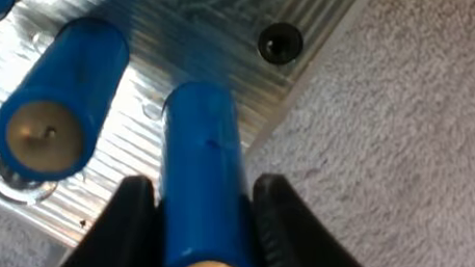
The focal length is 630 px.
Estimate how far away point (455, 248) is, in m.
0.228
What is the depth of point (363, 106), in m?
0.214
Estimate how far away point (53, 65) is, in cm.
12.0
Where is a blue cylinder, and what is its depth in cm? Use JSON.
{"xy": [203, 145], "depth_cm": 12.0}
